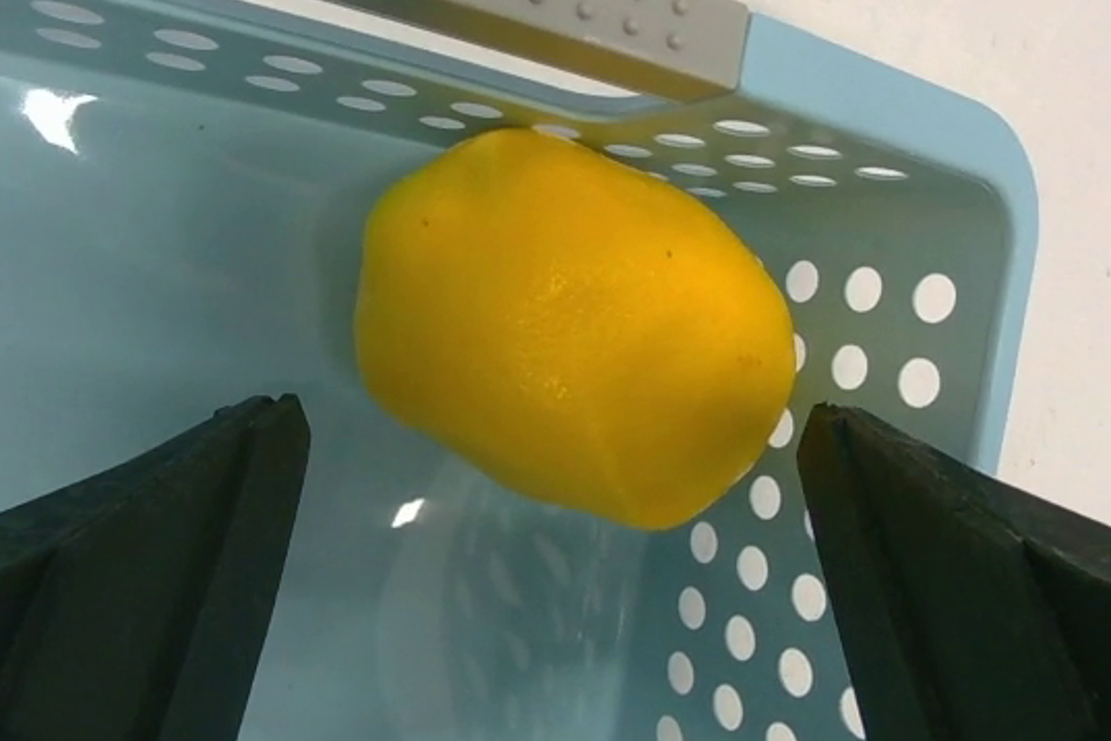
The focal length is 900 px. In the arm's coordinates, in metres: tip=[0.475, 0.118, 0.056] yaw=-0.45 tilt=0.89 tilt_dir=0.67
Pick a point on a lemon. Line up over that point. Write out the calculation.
Lemon: pixel (578, 330)
Where the gripper would land: (550, 419)
Gap right in the image ≈ -0.004 m
Gap up in the image ≈ 0.017 m
Image right, in the arm's axes = (cos(yaw), sin(yaw)) = (cos(-0.45), sin(-0.45)) = (0.900, -0.435)
Image up, in the arm's axes = (-sin(yaw), cos(yaw)) = (0.435, 0.900)
Move = gap right × image right + gap up × image up = -0.004 × (0.900, -0.435) + 0.017 × (0.435, 0.900) = (0.004, 0.017) m
Goal = tip + move = (0.475, 0.118) + (0.004, 0.017) = (0.479, 0.135) m
Length of the move = √(0.004² + 0.017²) = 0.017 m
Lined up already (within 0.02 m)? 0.017 < 0.02, so yes
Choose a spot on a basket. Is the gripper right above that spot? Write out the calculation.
Basket: pixel (48, 156)
Where the gripper would land: (550, 419)
Gap right in the image ≈ -0.072 m
Gap up in the image ≈ 0.044 m
Image right, in the arm's axes = (cos(yaw), sin(yaw)) = (cos(-0.45), sin(-0.45)) = (0.900, -0.435)
Image up, in the arm's axes = (-sin(yaw), cos(yaw)) = (0.435, 0.900)
Move = gap right × image right + gap up × image up = -0.072 × (0.900, -0.435) + 0.044 × (0.435, 0.900) = (-0.046, 0.071) m
Goal = tip + move = (0.475, 0.118) + (-0.046, 0.071) = (0.429, 0.189) m
Length of the move = √((-0.046)² + 0.071²) = 0.085 m
Lined up (within 0.02 m)? 0.085 ≥ 0.02, so no
